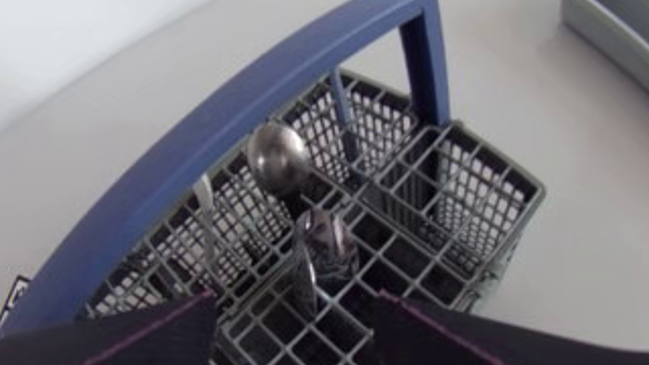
**Question:** Please tell me the depth of the blue handle seen at (226, 108) as seen from the camera.
A: 5 inches B: 3 inches
**Answer:** A

**Question:** What's the depth to the metal spoon seen at (278, 161)?
A: 2 inches B: 5 inches C: 8 inches D: 3 inches
**Answer:** C

**Question:** I want the depth gap: how far behind the spot at pixel (554, 266) is the spot at pixel (55, 224)?
A: 2 inches B: 4 inches
**Answer:** B

**Question:** distance camera the spot at pixel (597, 272)
A: 11 inches B: 6 inches
**Answer:** A

**Question:** Say the depth of the spot at pixel (609, 323).
A: 11 inches B: 16 inches C: 7 inches D: 25 inches
**Answer:** A

**Question:** Need to know how much deeper the spot at pixel (5, 181) is than the spot at pixel (639, 333).
A: 8 inches B: 13 inches C: 5 inches
**Answer:** A

